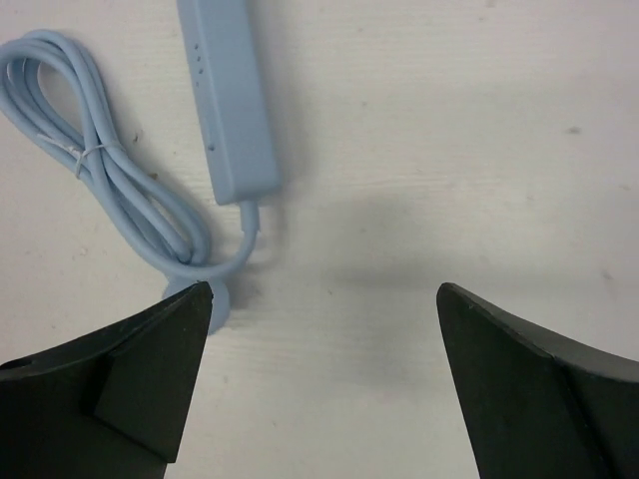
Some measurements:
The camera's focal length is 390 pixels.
1. Is it the spot at pixel column 14, row 351 or the spot at pixel column 375, row 118 that's farther from the camera?
spot at pixel column 14, row 351
2. Give me the range from the camera to the spot at pixel column 485, row 264. (in cm) Digits only.
21.8
3. What is the depth value of the spot at pixel column 603, row 253? (in cm) Digits only.
20.9
4. Which is nearest the camera out of the spot at pixel column 413, row 323 and the spot at pixel column 107, row 386?
spot at pixel column 107, row 386
5. Give the depth of the spot at pixel column 278, row 202 relative to the camera. (in cm) Digits only.
23.1
6. What distance separates the spot at pixel column 375, row 118 from the spot at pixel column 14, row 351? (in cm) Digits only.
28.5
7. Length of the straight line joining the spot at pixel column 485, row 264 and the spot at pixel column 107, row 386? (in cm) Digits only.
19.3
